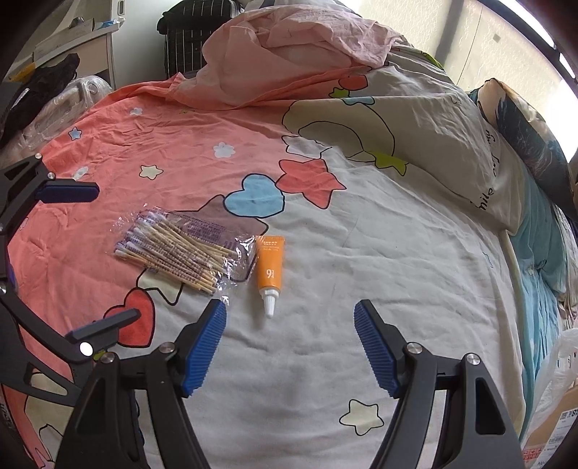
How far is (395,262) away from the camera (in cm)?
19.2

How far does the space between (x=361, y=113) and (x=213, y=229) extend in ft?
0.850

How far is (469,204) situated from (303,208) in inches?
11.24

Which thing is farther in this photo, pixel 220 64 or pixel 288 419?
pixel 220 64

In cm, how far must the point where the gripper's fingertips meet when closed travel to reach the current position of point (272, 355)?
3.8

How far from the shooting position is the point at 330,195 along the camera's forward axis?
22.9 cm

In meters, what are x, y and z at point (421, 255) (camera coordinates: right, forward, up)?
(0.137, 0.202, -0.009)

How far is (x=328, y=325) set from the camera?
152mm

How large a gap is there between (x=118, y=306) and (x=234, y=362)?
0.335 ft

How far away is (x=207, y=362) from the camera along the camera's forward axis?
0.083 metres

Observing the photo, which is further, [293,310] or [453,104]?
[453,104]

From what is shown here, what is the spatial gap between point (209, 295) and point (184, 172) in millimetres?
151

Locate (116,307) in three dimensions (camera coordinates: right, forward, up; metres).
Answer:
(-0.135, 0.130, -0.048)

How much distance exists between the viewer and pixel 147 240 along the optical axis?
0.531 feet

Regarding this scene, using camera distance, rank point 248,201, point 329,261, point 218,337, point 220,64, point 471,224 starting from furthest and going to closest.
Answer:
point 220,64 > point 471,224 > point 248,201 > point 329,261 > point 218,337

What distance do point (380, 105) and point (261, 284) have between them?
29.0 centimetres

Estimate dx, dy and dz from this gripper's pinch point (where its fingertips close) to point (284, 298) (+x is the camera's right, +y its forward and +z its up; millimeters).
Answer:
(-5, 30, -2)

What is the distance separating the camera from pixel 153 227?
0.167m

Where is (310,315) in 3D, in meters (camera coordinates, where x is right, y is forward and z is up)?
(0.015, 0.155, -0.050)

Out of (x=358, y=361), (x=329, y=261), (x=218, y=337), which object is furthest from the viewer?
(x=329, y=261)

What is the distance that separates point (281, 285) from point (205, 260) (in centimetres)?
6.3

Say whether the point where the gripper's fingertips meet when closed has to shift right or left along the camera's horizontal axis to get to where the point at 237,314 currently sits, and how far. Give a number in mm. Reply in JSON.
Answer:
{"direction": "left", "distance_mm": 37}

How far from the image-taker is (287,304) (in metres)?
0.157

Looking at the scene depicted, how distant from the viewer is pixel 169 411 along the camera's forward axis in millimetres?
43

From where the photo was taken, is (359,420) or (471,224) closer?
(359,420)

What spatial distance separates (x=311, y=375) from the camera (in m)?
0.130

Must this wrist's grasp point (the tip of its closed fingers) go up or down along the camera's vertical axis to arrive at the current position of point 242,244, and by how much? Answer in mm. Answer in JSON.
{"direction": "up", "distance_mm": 38}
